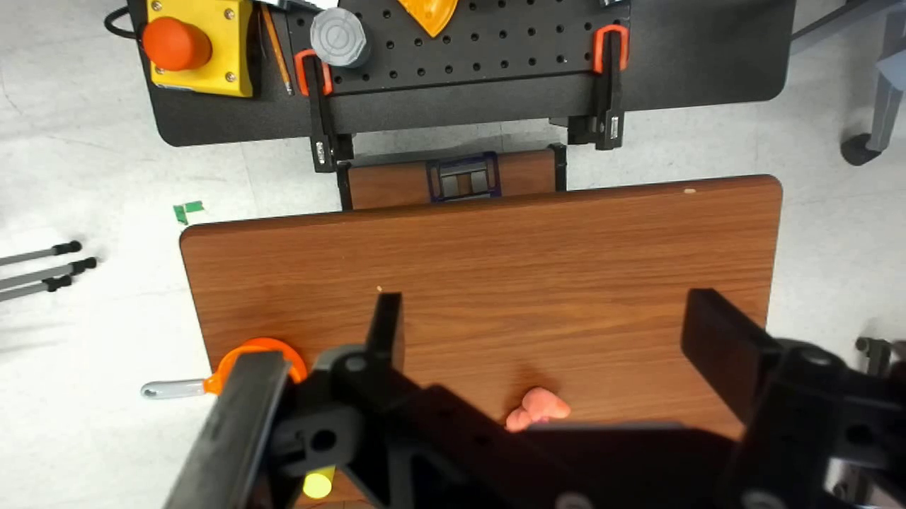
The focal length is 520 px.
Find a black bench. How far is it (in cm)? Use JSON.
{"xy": [474, 109], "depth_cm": 50.2}
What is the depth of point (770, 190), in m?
0.532
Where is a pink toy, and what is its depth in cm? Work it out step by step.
Position in the image: (541, 405)
Opposite edges: (507, 414), (562, 399)
Apparent size = √((562 − 507)² + (414 − 399)²) = 57 px
Real size ≈ 6.3 cm
Distance = focal length × real size / apparent size = 520 × 6.3 / 57 = 57.5 cm
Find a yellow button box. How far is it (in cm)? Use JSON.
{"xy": [207, 46], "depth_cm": 42.2}
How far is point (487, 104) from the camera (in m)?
0.501
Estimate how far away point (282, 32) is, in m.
0.466
